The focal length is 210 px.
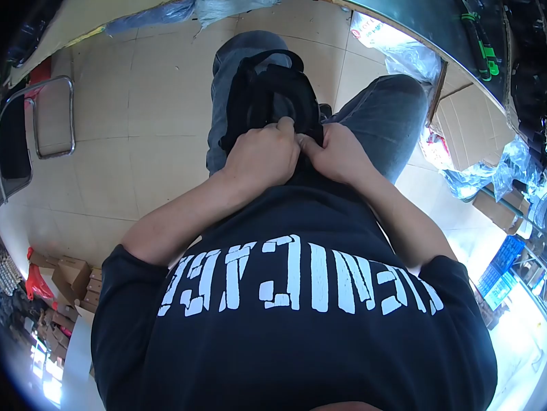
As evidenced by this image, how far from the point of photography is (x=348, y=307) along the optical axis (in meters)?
0.150

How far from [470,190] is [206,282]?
5.138 feet

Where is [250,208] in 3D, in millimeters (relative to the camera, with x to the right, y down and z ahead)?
(-28, 4, 256)

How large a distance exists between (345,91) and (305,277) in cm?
129.4

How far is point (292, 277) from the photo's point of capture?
165 millimetres

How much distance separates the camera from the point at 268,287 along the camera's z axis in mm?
155

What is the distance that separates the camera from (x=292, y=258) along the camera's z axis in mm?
180

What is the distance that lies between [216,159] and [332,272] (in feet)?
0.912

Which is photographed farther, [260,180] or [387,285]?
[260,180]

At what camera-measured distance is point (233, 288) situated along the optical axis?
0.518 feet

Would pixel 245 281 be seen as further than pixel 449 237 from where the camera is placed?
No

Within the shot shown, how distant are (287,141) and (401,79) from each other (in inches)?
13.50

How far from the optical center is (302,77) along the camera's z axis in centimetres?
21.9

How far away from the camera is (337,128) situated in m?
0.263

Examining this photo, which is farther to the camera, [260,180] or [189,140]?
[189,140]

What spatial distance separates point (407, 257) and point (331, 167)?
186 millimetres

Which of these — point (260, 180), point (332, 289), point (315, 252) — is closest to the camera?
point (332, 289)

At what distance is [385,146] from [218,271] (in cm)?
36.3

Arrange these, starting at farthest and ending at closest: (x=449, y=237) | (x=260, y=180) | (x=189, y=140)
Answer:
(x=449, y=237) > (x=189, y=140) > (x=260, y=180)

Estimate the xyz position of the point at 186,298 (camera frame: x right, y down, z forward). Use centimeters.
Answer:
(-7.8, 8.1, 16.0)

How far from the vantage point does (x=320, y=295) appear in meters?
0.158

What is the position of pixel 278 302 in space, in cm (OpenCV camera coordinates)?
(0.3, 7.1, 14.4)

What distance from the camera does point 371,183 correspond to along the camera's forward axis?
0.254m
